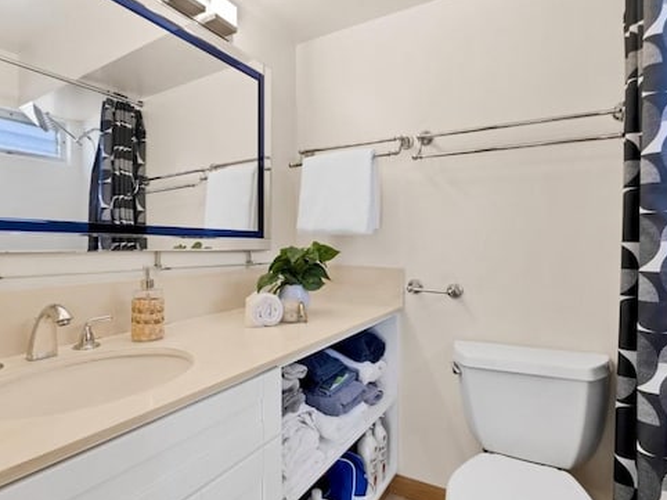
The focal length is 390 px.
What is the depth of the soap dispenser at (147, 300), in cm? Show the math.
Endpoints: (147, 267), (147, 341)
True span: about 21.4 cm
Span in pixels = 341 - 267 = 74 px
Depth = focal length * true span / span in pixels = 390 * 21.4 / 74 = 112.8 cm
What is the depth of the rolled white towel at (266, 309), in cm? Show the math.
Endpoints: (244, 309), (283, 309)
True span: about 13.3 cm
Span in pixels = 283 - 244 = 39 px
Depth = focal length * true span / span in pixels = 390 * 13.3 / 39 = 133.0 cm
